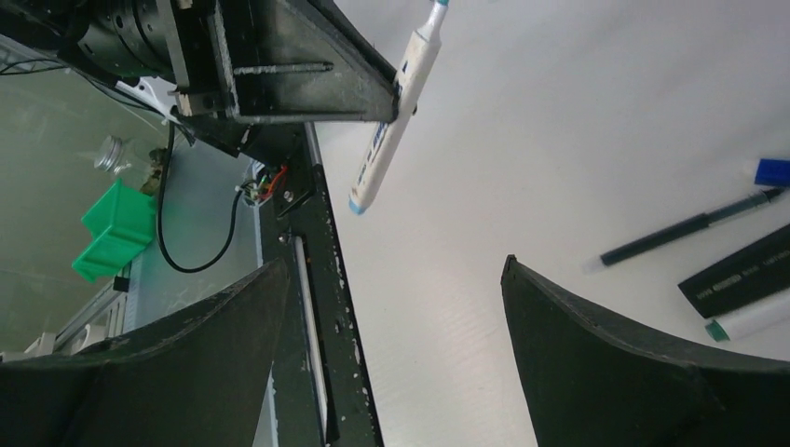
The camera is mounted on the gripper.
Operator: From the camera's view, to catch the white pen located at (423, 47) before it topples sideways into the blue cap located at (769, 169), put the support on its left or right side?
Robot: right
Operator: If a fog effect that thickens with distance were added to this image, which of the blue cap located at (769, 169) or the white pen located at (423, 47) would stay more clearly visible?
Robot: the white pen
Operator: To separate the white pen located at (423, 47) from the green cap located at (715, 328) by inserting the gripper between them, on which side of the green cap located at (715, 328) does it enter in the image, right or left?
Robot: left
Operator: If the green cap located at (715, 328) were pushed directly away from the centre of the photo, which way would it move in the image, right or left?
Robot: right
